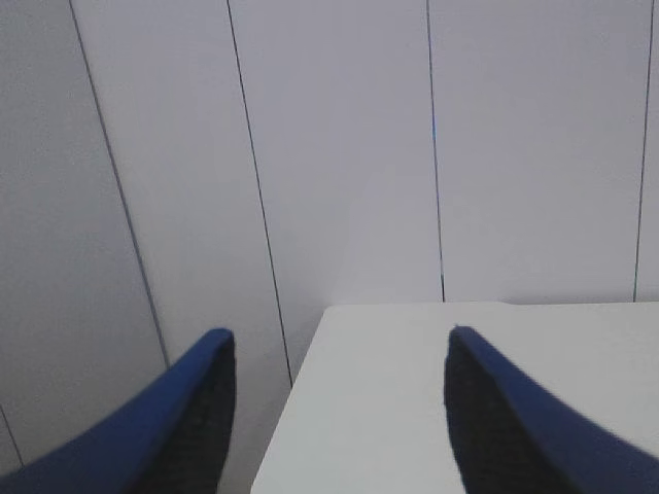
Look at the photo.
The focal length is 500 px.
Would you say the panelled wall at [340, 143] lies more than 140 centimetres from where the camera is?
Nope
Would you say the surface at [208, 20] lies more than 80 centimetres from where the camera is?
Yep
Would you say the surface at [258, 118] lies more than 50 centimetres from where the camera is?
Yep
